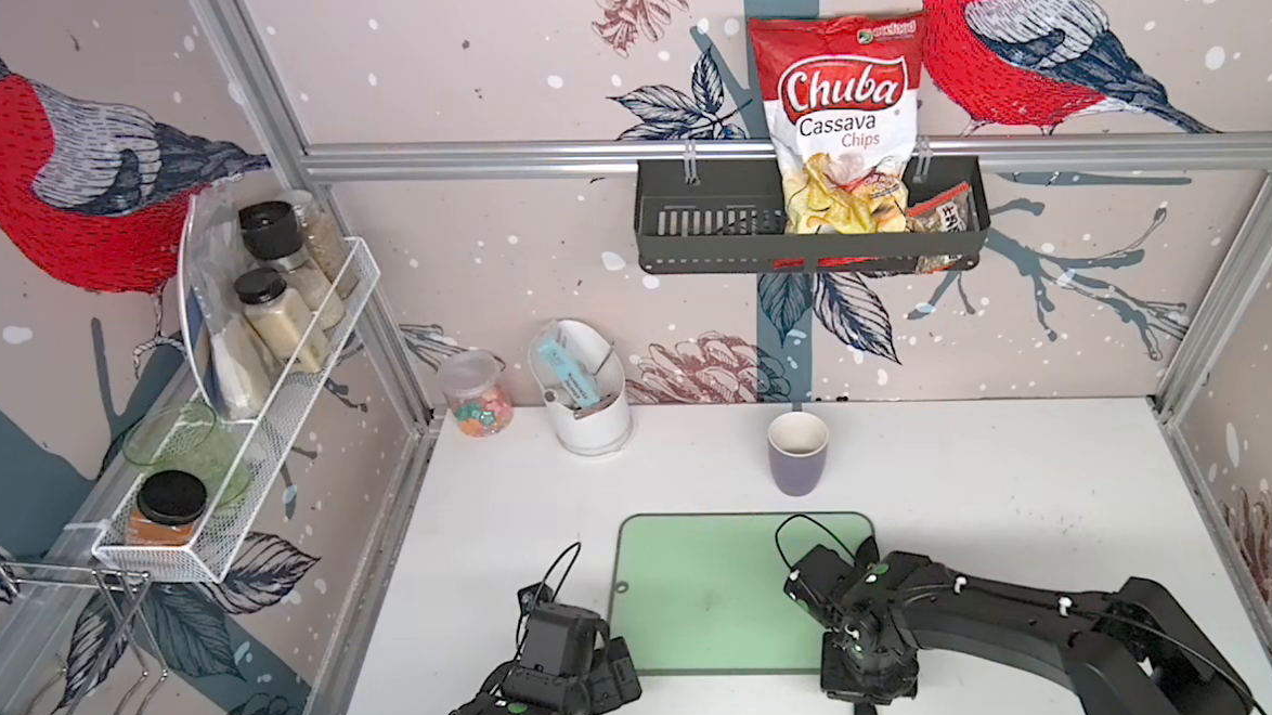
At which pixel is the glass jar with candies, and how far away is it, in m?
(478, 388), 1.148 m
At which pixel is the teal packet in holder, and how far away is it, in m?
(578, 382), 1.061 m
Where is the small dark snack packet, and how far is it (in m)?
(956, 210), 0.876 m
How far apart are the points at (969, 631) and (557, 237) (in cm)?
77.3
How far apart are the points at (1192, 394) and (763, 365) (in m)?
0.67
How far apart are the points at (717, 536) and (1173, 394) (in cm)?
74.9
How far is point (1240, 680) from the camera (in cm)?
52.9
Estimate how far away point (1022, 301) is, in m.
1.16
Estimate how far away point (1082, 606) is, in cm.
54.8
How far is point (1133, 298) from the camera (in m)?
1.17
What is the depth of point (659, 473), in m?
1.13
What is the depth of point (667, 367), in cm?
122.6
